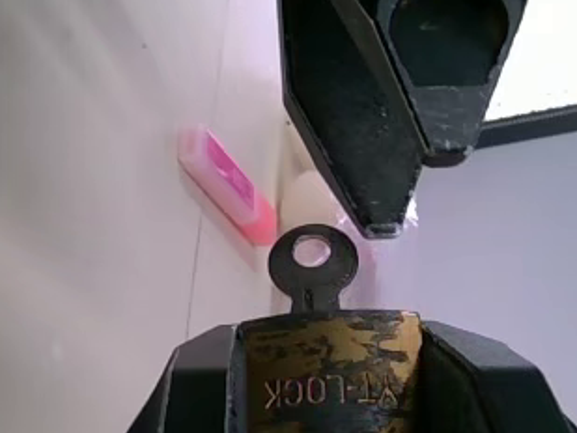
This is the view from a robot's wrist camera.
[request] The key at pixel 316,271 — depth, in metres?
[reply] 0.105 metres.
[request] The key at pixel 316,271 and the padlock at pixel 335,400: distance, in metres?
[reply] 0.022 metres.
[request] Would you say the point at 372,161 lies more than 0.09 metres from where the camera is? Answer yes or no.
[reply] Yes.
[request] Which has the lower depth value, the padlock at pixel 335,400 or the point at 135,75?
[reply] The padlock at pixel 335,400.
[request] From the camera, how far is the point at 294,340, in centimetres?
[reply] 9.4 centimetres.
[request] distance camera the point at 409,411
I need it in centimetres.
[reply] 8.9 centimetres.
